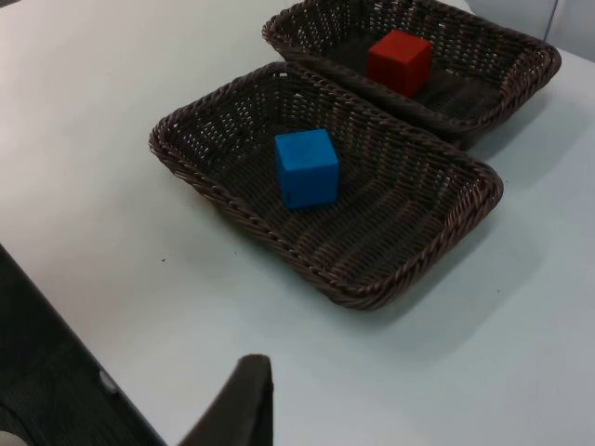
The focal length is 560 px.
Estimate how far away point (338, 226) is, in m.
0.52
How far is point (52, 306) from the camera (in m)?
0.48
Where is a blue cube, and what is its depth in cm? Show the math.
Position in the image: (307, 166)
Edges: (302, 131), (313, 206)
Apparent size = √((313 − 302)² + (206 − 131)²) = 76 px
Real size ≈ 7.0 cm
Depth = focal length × real size / apparent size = 560 × 7.0 / 76 = 51.6 cm
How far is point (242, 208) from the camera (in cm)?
46.9
